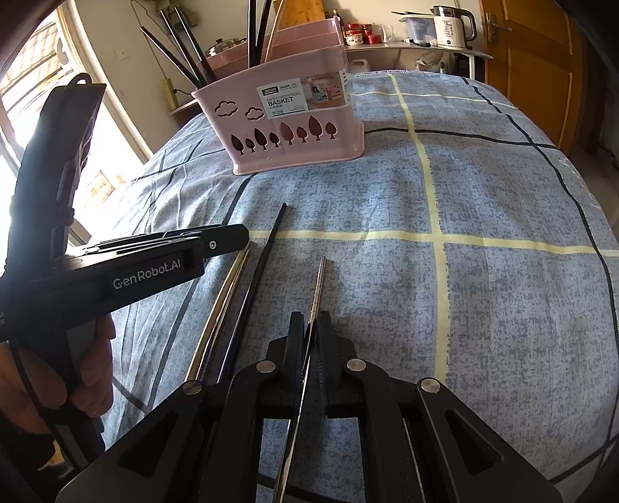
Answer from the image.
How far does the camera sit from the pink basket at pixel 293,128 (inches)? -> 7.7 in
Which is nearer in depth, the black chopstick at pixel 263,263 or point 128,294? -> Point 128,294
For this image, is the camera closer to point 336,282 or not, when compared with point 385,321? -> No
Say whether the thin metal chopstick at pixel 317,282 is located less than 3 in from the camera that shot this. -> No
